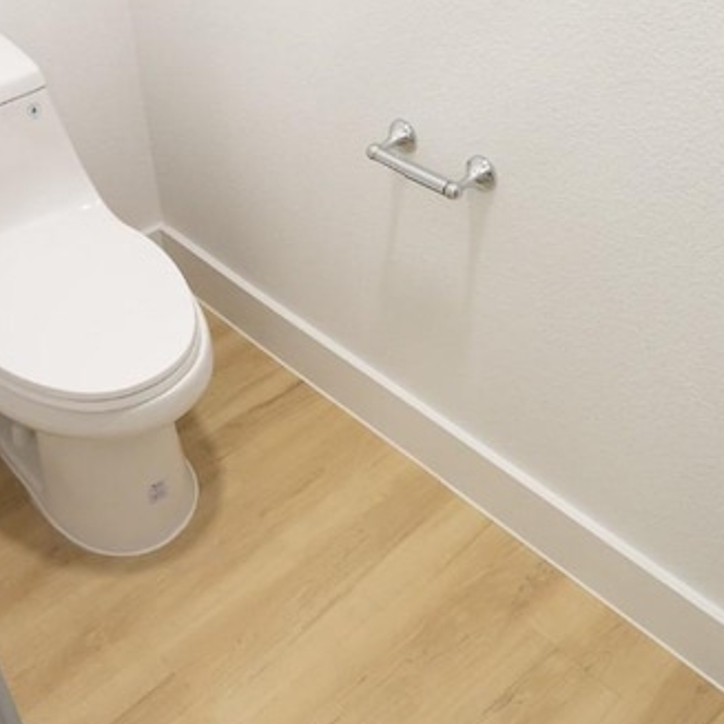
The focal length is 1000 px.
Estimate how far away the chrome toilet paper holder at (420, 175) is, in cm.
139.6
